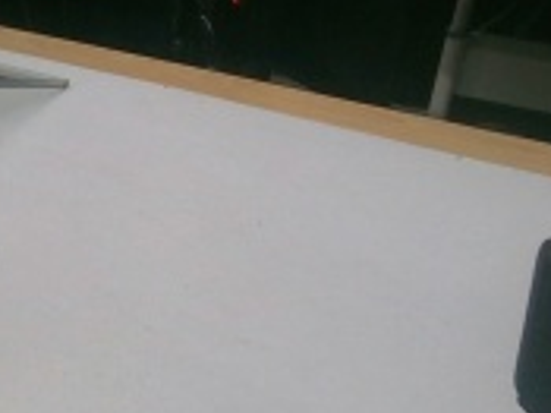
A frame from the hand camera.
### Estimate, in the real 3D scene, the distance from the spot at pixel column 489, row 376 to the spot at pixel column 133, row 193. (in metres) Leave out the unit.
0.183

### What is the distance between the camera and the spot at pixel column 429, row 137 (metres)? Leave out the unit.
0.481

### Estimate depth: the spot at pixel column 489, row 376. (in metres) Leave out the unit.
0.267

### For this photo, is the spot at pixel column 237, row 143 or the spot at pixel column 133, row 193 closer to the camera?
spot at pixel column 133, row 193

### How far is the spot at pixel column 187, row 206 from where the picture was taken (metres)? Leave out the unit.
0.345

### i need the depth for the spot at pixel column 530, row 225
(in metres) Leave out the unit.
0.368

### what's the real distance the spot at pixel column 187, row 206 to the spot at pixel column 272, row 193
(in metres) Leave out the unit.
0.047

